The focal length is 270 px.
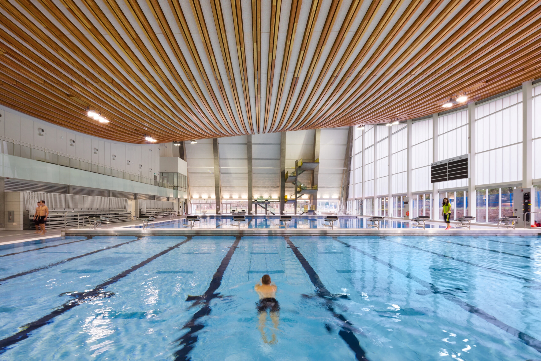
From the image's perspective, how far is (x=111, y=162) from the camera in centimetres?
1686

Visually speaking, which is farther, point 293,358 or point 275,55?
point 275,55

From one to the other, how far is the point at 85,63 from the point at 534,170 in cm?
1510

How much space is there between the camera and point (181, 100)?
8.30 m

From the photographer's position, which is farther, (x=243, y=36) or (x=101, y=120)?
(x=101, y=120)

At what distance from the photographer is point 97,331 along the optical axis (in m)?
3.06

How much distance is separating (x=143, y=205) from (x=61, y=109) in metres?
11.1

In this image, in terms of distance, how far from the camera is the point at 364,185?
970 inches

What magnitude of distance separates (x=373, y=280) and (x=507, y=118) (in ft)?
38.6

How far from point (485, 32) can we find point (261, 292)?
605cm

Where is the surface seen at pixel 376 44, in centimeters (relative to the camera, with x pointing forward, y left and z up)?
(541, -211, 271)

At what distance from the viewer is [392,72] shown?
261 inches

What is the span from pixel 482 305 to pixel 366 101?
6.69 m

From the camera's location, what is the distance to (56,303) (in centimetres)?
381

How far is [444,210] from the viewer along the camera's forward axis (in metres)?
11.1

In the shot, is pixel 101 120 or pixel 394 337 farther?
pixel 101 120

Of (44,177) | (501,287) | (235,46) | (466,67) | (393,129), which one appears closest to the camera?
(501,287)

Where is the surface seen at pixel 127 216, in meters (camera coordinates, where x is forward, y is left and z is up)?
(17.19, 9.04, -2.29)

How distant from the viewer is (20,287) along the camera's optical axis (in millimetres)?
4367

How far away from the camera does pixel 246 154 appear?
963 inches

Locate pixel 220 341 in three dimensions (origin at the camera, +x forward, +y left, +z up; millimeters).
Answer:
(3039, 558, -1792)

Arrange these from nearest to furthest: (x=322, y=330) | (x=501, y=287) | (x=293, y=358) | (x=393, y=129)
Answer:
1. (x=293, y=358)
2. (x=322, y=330)
3. (x=501, y=287)
4. (x=393, y=129)

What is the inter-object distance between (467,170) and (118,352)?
14.8 meters
